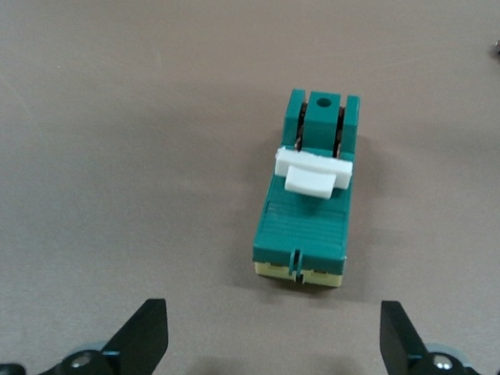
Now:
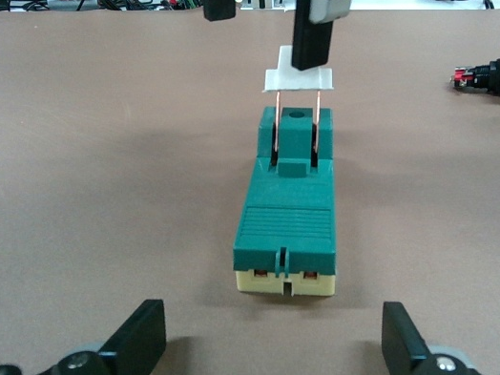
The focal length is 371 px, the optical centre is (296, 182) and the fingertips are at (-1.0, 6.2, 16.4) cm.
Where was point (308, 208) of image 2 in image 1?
[325, 209]
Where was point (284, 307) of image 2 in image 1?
[295, 294]
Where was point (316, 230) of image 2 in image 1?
[329, 234]
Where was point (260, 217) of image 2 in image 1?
[279, 214]
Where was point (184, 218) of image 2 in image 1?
[211, 192]
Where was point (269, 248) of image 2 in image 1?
[285, 248]
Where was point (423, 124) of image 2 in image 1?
[456, 100]
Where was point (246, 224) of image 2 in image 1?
[266, 221]
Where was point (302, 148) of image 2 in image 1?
[325, 139]
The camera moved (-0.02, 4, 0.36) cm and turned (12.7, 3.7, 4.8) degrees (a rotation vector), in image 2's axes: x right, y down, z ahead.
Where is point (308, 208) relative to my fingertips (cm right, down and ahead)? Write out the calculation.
Match in image 1: (325, 209)
Lens distortion: small
Without the rotation = (325, 209) rotated by (-12.7, -3.7, -4.8) degrees = (307, 292)
Disparity in y = 292 − 208 = 84 px
Pixels from centre = 292 − 182 = 110 px
Depth = (focal length × move down − pixels from centre × move ahead) / disparity = (371 × 4 − 110 × 0.36) / 84 = (1484 − 39.6) / 84 = 1444.4 / 84 = 17.2 cm
Right of the camera = (x − centre x) × depth / focal length = (308 − 296) × 17.2 / 371 = 0.6 cm
Down from the camera = (y − centre y) × depth / focal length = (208 − 182) × 17.2 / 371 = 1.2 cm
From the fingertips = (right, down, depth) − fingertips = (0.6, 1.2, 17.2) − (-1.0, 6.2, 16.4) = (1.6, -5.0, 0.8) cm
Would the fingertips close on that exact spot? no
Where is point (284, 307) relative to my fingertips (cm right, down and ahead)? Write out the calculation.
Match in image 1: (295, 294)
Lens distortion: small
Without the rotation = (295, 294) rotated by (-12.7, -3.7, -4.8) degrees = (284, 393)
Disparity in y = 393 − 307 = 86 px
Pixels from centre = 393 − 182 = 211 px
Depth = (focal length × move down − pixels from centre × move ahead) / disparity = (371 × 4 − 211 × 0.36) / 86 = (1484 − 75.96) / 86 = 1408.04 / 86 = 16.4 cm
Right of the camera = (x − centre x) × depth / focal length = (284 − 296) × 16.4 / 371 = -0.5 cm
Down from the camera = (y − centre y) × depth / focal length = (307 − 182) × 16.4 / 371 = 5.5 cm
From the fingertips = (right, down, depth) − fingertips = (-0.5, 5.5, 16.4) − (-1.0, 6.2, 16.4) = (0.5, -0.7, 0.0) cm
Would the fingertips close on that exact spot? yes
